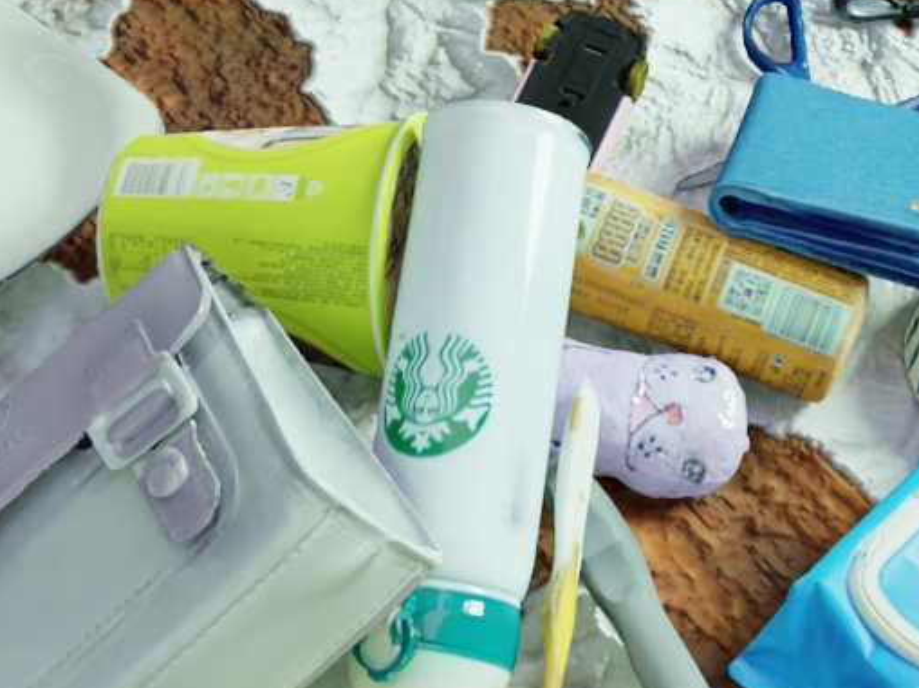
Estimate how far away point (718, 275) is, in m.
0.667
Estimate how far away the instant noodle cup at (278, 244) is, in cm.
67.6
